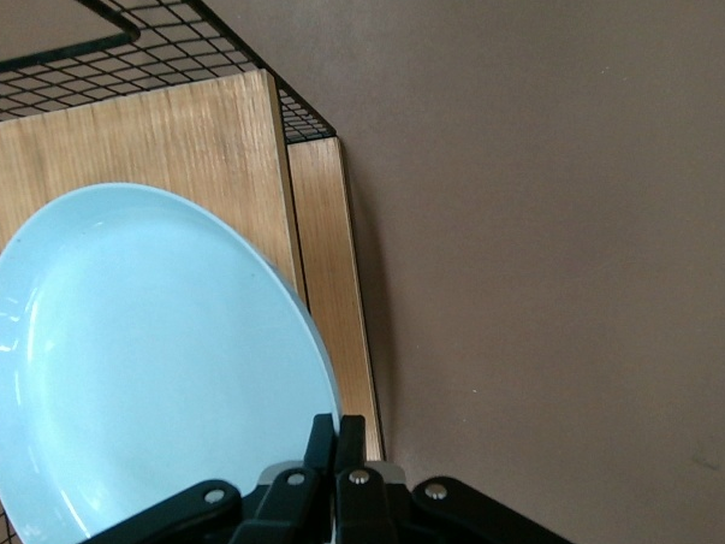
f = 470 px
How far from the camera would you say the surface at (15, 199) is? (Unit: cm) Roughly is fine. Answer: The surface at (15, 199) sits about 23 cm away.
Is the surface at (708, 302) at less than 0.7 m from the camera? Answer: Yes
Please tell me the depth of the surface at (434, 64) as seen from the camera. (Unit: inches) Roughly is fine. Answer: 13 in.
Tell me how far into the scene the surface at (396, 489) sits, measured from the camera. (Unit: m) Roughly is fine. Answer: 0.12 m.
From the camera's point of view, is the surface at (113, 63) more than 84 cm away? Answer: No
